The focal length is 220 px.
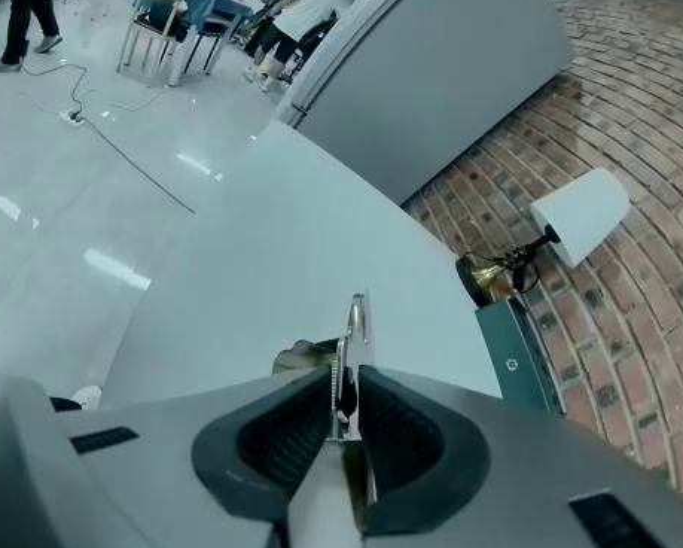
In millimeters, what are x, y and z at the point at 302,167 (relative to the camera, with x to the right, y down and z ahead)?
(-52, -140, 274)

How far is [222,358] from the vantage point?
121mm

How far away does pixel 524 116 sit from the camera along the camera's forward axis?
549 millimetres

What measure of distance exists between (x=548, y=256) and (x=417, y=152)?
1.681ft

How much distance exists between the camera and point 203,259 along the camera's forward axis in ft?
0.458

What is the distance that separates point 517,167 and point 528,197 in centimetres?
12.8

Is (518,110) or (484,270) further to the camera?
(518,110)

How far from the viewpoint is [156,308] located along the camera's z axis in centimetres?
10.7

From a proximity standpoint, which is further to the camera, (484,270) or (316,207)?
(484,270)

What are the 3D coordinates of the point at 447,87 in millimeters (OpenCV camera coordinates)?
(312, -542, 494)

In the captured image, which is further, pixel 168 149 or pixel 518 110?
pixel 168 149

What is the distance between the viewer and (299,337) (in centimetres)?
16.1

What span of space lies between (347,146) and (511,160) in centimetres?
54.4

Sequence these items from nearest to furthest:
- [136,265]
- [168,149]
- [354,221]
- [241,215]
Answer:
[241,215] → [354,221] → [136,265] → [168,149]

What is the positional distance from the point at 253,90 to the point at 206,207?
9.576 feet

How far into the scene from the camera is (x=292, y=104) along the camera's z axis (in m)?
0.547

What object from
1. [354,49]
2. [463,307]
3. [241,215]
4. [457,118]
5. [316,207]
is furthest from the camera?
[457,118]

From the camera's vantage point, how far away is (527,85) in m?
0.447

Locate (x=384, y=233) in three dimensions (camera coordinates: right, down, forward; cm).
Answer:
(6.5, -6.1, 32.7)

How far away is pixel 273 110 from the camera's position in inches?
79.23

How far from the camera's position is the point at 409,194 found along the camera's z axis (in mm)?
818

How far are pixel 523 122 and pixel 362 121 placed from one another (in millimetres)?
578

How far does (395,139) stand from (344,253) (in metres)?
0.597
